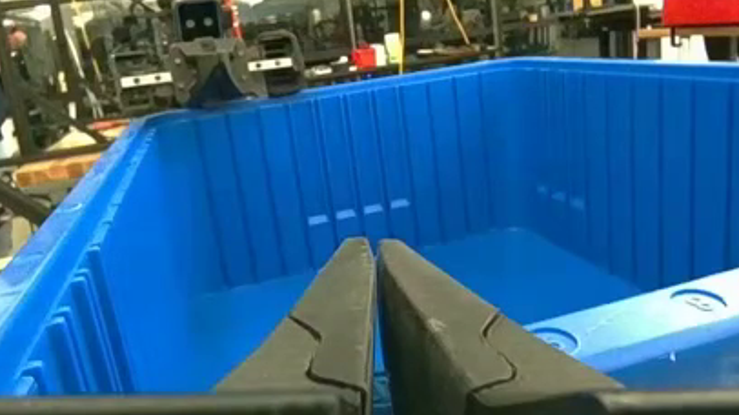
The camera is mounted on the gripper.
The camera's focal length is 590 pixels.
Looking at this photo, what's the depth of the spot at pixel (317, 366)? I'd estimate 63 millimeters.
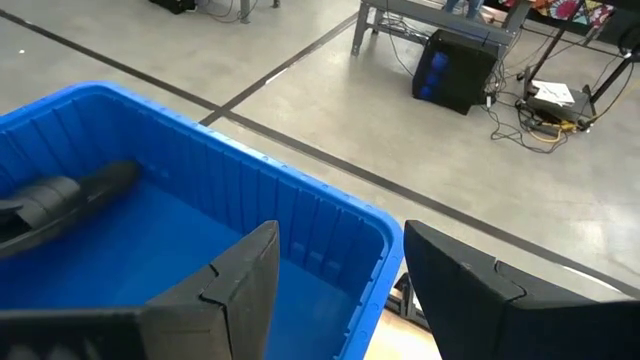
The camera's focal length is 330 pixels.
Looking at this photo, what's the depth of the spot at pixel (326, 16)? I'd estimate 3529 millimeters.
